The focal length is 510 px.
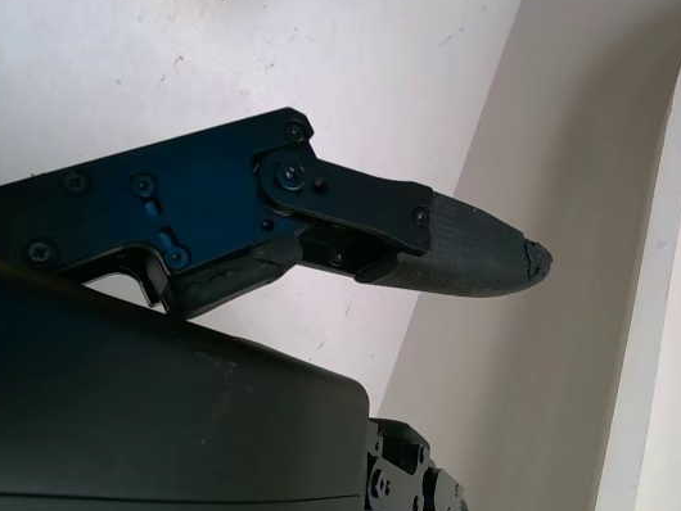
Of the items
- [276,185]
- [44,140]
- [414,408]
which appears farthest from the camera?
[414,408]

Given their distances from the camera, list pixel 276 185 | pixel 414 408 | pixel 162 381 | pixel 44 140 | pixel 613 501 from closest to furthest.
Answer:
1. pixel 162 381
2. pixel 276 185
3. pixel 44 140
4. pixel 613 501
5. pixel 414 408

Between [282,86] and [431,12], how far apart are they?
0.30 meters

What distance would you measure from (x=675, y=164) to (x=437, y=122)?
1.046ft

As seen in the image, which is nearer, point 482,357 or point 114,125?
point 114,125

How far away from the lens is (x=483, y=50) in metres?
0.78

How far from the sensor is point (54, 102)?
0.20 m

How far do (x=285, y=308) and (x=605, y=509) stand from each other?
395 mm

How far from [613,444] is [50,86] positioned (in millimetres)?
589

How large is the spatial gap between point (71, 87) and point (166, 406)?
7.63 inches

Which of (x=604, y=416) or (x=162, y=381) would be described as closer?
(x=162, y=381)

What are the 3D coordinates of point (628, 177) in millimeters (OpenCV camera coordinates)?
(454, -122, 804)

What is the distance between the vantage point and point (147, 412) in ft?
0.20

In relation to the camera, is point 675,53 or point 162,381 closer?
point 162,381

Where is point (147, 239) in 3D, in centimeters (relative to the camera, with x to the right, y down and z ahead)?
(-3.0, -0.3, 7.8)

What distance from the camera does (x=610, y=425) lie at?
1.781 feet

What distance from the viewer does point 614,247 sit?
0.76 metres

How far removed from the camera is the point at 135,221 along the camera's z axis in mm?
78

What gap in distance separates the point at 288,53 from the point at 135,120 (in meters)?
0.14

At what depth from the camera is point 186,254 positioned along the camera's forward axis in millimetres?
81

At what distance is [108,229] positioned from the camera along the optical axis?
0.249ft

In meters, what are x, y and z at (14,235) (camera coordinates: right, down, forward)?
(-0.046, -0.003, 0.070)

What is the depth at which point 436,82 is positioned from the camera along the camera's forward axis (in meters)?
0.61
